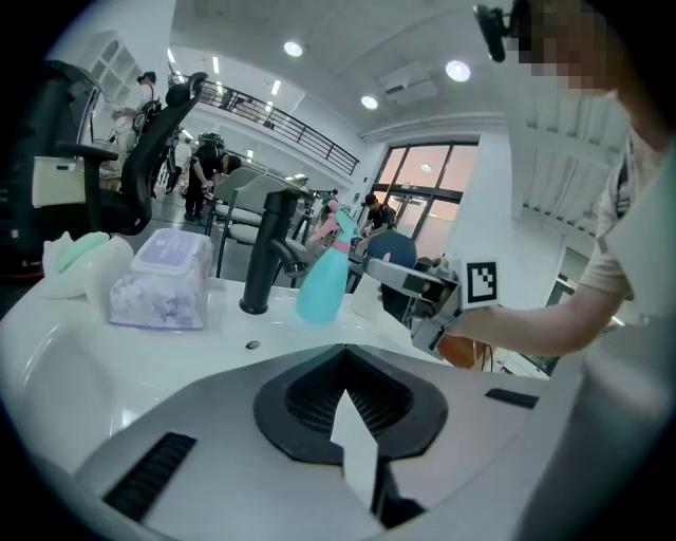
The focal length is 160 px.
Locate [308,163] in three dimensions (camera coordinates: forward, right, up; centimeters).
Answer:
(496.9, -112.9, 366.7)

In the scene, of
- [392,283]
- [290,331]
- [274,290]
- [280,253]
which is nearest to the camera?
[280,253]

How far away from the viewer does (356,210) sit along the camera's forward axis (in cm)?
569.9

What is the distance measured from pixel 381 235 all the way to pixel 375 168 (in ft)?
17.17

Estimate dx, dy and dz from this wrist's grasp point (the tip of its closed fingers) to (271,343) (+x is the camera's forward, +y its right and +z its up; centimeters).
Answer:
(9.5, -10.6, -5.6)

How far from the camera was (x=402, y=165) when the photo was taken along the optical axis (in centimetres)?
470.1

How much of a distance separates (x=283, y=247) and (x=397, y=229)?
4.94 m

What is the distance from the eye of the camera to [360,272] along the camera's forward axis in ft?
3.93

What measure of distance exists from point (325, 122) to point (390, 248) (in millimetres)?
6237

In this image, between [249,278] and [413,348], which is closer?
[249,278]

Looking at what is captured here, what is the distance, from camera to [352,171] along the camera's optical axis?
5967 millimetres

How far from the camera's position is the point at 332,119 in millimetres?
4700

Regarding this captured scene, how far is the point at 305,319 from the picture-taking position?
0.910 ft

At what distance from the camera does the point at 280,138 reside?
4.07 metres

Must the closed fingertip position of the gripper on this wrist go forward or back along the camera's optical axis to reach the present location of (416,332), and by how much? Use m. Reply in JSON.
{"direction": "forward", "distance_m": 0.094}

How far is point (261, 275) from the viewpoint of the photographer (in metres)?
0.21

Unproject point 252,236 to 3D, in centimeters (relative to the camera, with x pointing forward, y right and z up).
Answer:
(73.4, -44.2, 15.8)

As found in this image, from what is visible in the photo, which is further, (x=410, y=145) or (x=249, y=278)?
(x=410, y=145)

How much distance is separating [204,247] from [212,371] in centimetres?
16.4

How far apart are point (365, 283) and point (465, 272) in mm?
228

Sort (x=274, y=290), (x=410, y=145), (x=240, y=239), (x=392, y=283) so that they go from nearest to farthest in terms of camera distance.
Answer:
(x=392, y=283) → (x=274, y=290) → (x=240, y=239) → (x=410, y=145)

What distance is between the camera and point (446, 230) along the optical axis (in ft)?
11.49

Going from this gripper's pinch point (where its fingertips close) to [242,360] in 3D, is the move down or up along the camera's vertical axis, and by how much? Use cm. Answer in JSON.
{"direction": "down", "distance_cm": 6.1}

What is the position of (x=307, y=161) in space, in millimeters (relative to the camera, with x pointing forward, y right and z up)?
(4917, -1160, 3723)

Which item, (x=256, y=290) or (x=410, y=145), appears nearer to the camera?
(x=256, y=290)

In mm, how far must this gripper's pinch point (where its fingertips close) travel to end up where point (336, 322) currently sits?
211

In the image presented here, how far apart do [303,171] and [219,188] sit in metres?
5.41
